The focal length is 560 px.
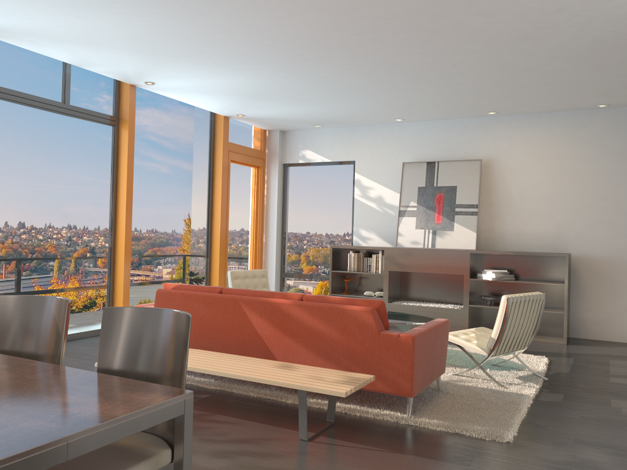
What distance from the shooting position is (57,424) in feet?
5.48

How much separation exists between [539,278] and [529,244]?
1.71 feet

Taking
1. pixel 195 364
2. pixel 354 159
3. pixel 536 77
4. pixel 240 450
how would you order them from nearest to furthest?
pixel 240 450 → pixel 195 364 → pixel 536 77 → pixel 354 159

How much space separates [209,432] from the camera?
144 inches

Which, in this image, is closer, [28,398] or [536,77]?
[28,398]

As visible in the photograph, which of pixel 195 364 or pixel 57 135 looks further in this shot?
pixel 57 135

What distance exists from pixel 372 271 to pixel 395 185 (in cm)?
150

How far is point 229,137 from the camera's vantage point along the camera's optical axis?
9.12 metres

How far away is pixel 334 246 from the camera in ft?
28.5

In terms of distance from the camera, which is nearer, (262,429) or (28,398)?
(28,398)

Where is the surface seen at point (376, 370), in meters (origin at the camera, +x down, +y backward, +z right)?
(0.96, -4.01, 0.45)

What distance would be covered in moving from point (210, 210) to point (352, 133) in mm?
2662

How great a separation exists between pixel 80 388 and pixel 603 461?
299 centimetres

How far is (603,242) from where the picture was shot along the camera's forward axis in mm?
7590

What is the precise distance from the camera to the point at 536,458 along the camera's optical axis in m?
3.36

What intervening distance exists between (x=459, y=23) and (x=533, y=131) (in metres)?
3.79

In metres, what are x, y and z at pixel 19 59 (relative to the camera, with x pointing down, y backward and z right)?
(-1.86, -5.93, -3.11)

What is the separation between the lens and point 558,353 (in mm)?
6615

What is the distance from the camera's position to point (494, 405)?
14.1 ft

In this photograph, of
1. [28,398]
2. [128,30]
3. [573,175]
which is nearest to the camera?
[28,398]

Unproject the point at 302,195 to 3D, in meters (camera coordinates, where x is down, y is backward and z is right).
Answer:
(-0.70, -9.83, -0.19)

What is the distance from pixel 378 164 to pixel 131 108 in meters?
3.94

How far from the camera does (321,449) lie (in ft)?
11.2
